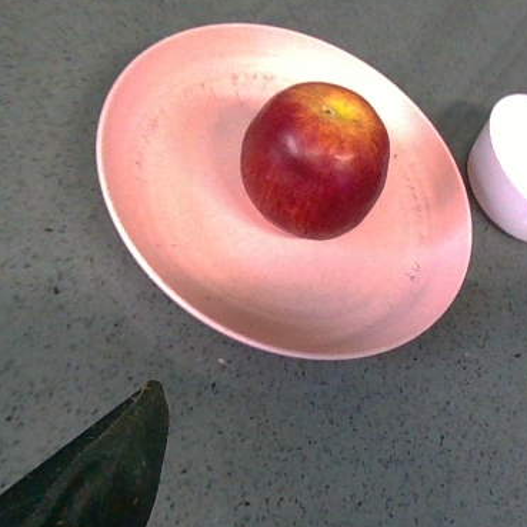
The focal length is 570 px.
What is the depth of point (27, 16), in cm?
31.5
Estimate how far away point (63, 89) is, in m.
0.30
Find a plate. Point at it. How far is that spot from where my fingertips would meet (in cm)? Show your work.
Where the fingertips would meet: pixel (390, 406), depth ≈ 10.2 cm
Plate: pixel (349, 296), depth ≈ 32.2 cm
Ahead = object depth − fingertip depth = 32.2 − 10.2 = 22.0 cm
Right of the fingertips ≈ -0.4 cm
Down from the fingertips ≈ -1.6 cm
Straight-line distance = √(ahead² + right² + down²) = √(22.0² + (-0.4)² + (-1.6)²) = 22.1 cm
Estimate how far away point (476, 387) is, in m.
0.34
